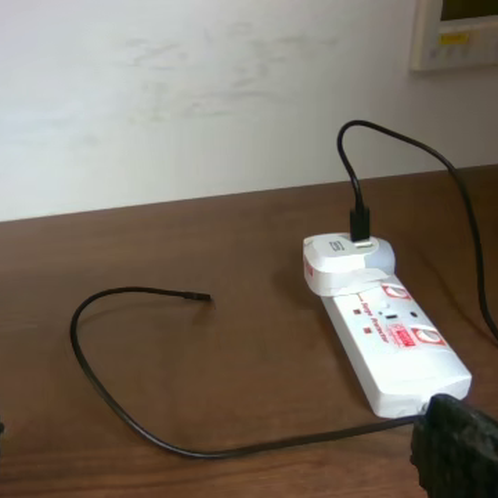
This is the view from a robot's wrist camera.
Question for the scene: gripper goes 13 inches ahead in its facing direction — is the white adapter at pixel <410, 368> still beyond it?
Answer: No
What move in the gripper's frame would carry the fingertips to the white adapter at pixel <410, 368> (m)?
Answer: Right by 0.129 meters, then down by 0.121 meters, then forward by 0.161 meters
